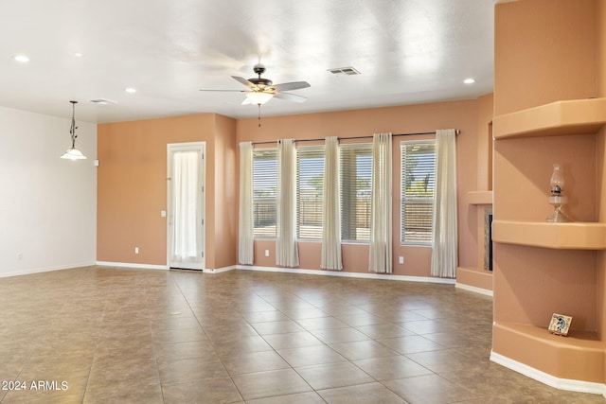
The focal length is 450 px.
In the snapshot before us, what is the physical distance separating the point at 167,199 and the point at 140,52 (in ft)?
14.1

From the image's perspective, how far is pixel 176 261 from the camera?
29.3ft

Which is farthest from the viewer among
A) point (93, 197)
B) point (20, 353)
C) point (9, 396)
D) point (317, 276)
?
point (93, 197)

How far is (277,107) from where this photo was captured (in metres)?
8.07

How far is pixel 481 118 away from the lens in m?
7.24

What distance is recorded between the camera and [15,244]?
8312mm

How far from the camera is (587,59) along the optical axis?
11.7 feet

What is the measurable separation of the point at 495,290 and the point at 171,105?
6175mm

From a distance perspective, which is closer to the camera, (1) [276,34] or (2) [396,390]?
(2) [396,390]

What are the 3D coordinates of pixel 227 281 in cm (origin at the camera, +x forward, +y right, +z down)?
(773, -129, 136)

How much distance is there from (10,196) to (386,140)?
6.88m

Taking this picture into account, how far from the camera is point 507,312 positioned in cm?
383

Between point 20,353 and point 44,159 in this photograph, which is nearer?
point 20,353

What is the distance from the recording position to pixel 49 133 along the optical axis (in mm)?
8867

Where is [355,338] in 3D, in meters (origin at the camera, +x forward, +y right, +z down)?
(4.54, 0.53, 1.37)

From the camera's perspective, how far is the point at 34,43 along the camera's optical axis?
482 centimetres

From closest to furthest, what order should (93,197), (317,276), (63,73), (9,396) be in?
(9,396) < (63,73) < (317,276) < (93,197)

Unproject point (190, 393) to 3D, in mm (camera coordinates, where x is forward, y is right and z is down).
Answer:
(3213, -799, 1361)

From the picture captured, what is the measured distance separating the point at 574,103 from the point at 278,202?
601cm

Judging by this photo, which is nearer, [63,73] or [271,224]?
[63,73]

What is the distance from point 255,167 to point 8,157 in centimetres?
446

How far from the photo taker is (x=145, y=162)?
30.4ft

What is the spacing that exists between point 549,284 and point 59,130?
29.5 feet
